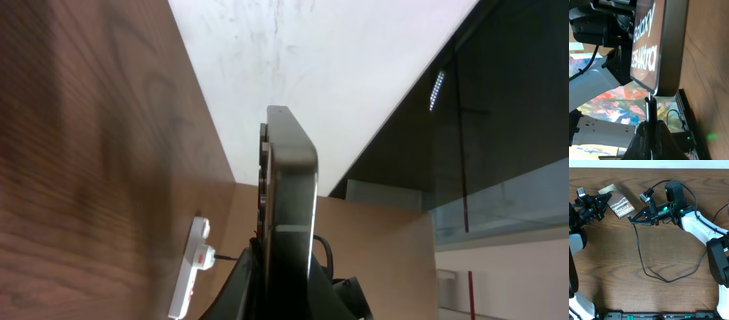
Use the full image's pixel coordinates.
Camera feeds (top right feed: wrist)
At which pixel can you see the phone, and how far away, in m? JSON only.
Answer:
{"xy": [659, 44], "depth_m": 0.048}

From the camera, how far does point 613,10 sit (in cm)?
16.2

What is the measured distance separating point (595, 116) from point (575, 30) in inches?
49.25

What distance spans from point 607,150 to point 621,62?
79.47 inches

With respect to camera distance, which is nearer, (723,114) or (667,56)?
(667,56)

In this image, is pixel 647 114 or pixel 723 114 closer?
pixel 647 114

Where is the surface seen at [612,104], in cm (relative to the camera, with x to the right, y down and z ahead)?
(-31.2, 20.9, 124.1)

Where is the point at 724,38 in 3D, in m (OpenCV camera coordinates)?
(0.164, -0.089, 0.311)

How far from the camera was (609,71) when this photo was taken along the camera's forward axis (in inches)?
10.75

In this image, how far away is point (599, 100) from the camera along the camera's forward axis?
1198 millimetres

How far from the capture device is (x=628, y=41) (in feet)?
0.80

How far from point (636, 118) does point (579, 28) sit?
125.7 cm

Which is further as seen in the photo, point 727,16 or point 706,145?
point 706,145

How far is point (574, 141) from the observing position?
0.34 metres

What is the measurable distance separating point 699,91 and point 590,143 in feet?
1.10

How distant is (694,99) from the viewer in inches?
18.79

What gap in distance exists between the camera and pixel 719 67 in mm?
332

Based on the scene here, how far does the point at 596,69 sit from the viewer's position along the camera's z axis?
27.8 cm
